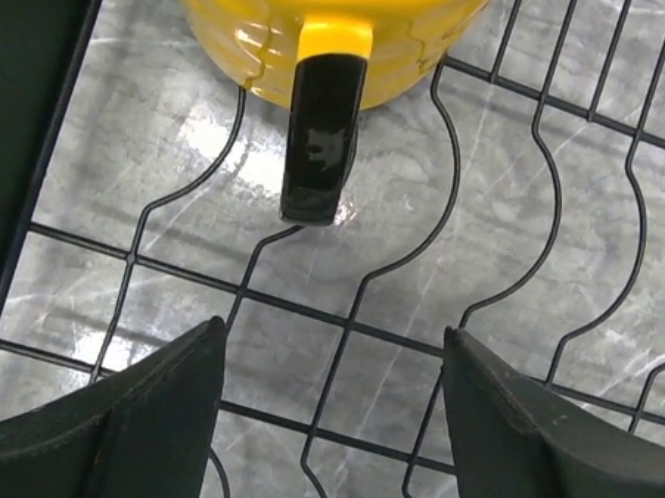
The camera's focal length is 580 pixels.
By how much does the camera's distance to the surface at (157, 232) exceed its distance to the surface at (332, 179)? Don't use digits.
eight centimetres
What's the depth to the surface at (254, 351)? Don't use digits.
twenty-one centimetres
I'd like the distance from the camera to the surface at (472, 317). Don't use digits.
twenty-one centimetres
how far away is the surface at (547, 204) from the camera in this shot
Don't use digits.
twenty-one centimetres
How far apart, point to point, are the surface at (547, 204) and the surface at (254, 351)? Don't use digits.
twelve centimetres
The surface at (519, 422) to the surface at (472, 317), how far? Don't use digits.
thirteen centimetres
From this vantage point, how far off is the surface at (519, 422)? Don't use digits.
eight centimetres
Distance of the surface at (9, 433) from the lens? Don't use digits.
eight centimetres
